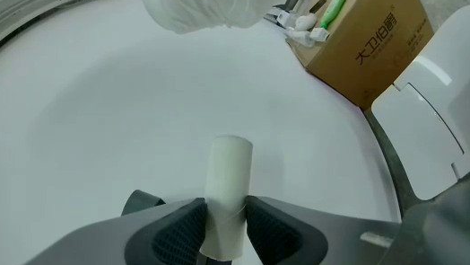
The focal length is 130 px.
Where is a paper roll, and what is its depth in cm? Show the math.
Position in the image: (231, 154)
Edge pixels: (204, 196), (244, 200)
Apparent span = sqrt((244 - 204)^2 + (200 - 196)^2) = 40 px
Real span ≈ 3.3 cm
Depth = focal length * real span / apparent span = 130 * 3.3 / 40 = 10.7 cm
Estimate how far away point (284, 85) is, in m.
0.432
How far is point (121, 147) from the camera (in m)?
0.172
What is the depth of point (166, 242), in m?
0.053
